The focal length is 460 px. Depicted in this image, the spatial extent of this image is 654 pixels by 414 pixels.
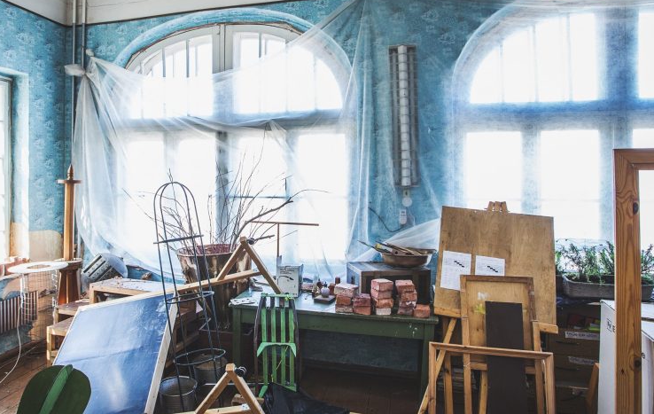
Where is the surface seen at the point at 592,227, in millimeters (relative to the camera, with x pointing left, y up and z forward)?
(-1744, -124, 3215)

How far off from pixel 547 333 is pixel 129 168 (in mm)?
3252

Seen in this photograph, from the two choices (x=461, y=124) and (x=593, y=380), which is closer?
(x=593, y=380)

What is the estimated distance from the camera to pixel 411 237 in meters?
3.33

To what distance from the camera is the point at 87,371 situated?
2.52 m

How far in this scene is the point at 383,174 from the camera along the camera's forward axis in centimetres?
340

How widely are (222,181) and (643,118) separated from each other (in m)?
2.93

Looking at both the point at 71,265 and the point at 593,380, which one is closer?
the point at 593,380

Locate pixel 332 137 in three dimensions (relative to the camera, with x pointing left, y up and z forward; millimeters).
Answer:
(-34, 517, 3365)

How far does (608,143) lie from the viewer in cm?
315

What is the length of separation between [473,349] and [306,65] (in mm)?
2202

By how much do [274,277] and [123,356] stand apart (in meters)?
1.15

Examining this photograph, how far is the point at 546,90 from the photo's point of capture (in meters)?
3.21

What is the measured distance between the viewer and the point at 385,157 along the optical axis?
11.1 feet

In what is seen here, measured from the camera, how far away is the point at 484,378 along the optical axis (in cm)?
263

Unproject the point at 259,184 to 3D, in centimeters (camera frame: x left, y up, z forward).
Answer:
(54, 18, 350)

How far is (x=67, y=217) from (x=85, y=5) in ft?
6.42

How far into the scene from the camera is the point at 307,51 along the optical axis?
11.0ft

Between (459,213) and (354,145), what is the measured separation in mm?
890

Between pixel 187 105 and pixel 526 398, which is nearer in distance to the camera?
pixel 526 398

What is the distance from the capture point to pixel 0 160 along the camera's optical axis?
140 inches
